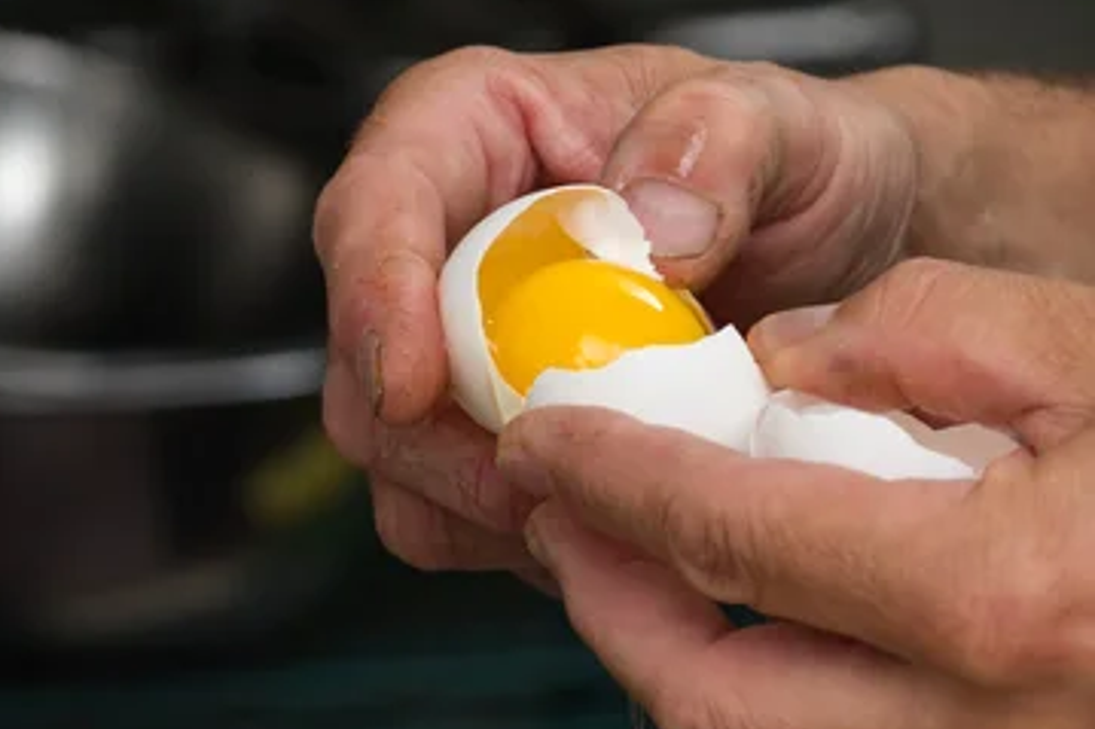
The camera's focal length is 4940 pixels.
Am I right that the cracked eggshell half at (520, 260) is wider than 2 inches? Yes or no?
no

distance camera the cracked eggshell half at (520, 260)
I need it in inches. A rough figure will do.
30 inches.

